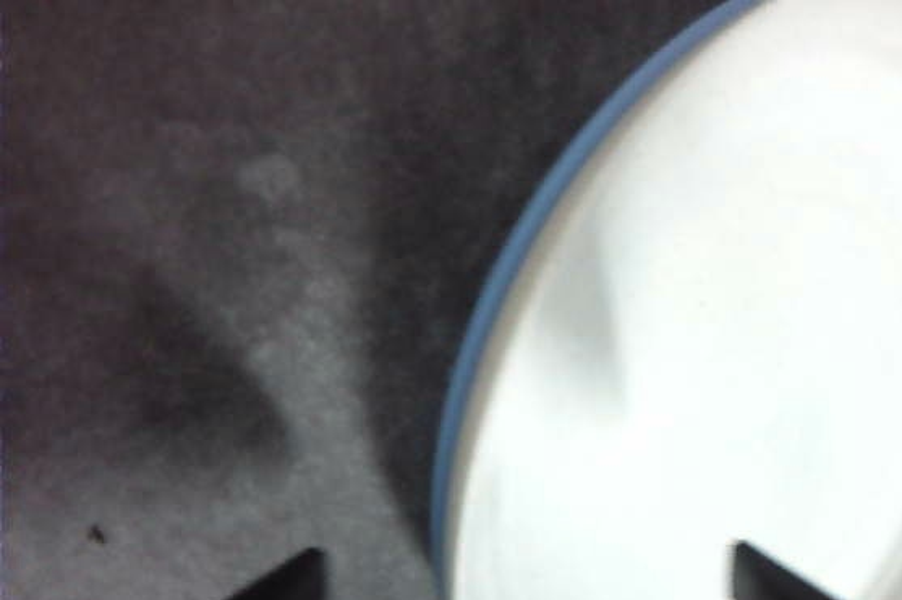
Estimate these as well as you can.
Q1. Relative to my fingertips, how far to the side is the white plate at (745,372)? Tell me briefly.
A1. Something like 5.0 cm right.

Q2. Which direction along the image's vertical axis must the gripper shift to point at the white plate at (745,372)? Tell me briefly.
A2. Up in the wrist-cam view.

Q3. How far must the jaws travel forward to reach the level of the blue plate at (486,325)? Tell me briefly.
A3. Something like 1.3 cm.

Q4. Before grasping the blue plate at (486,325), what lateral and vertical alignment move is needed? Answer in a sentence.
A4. Shift 0.8 cm left and 3.8 cm up.

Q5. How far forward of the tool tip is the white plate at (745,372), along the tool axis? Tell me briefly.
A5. About 6.0 cm, forward only.

